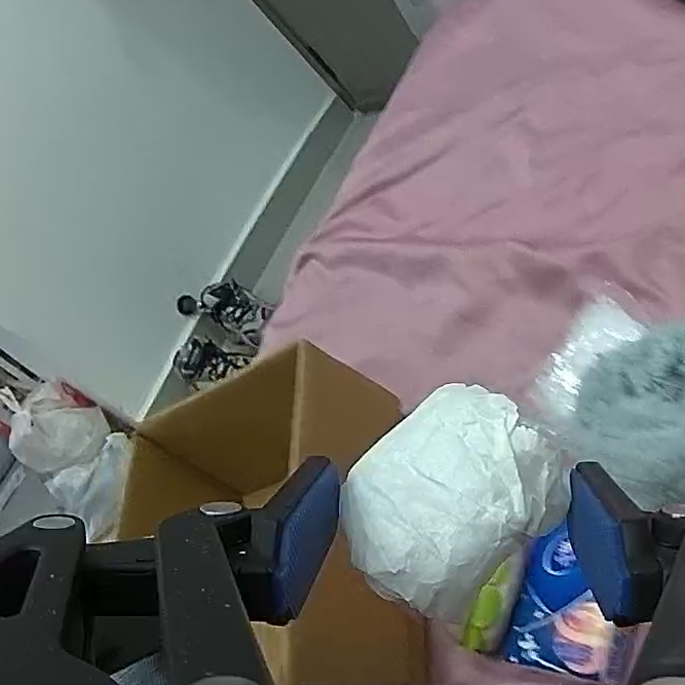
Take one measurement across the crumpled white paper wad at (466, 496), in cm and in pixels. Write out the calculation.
True size: about 4.1 cm
Edges: (374, 590), (537, 426)
Size in the image = sqrt((537 - 374)^2 + (590 - 426)^2) = 231 px
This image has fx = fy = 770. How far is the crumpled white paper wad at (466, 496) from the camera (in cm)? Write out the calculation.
Depth = focal length * true size / size in the image = 770 * 4.1 / 231 = 13.7 cm
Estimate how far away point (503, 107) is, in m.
0.569
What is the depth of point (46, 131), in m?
1.272
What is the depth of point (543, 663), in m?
0.288
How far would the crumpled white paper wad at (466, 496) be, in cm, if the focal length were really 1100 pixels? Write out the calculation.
Depth = focal length * true size / size in the image = 1100 * 4.1 / 231 = 19.5 cm
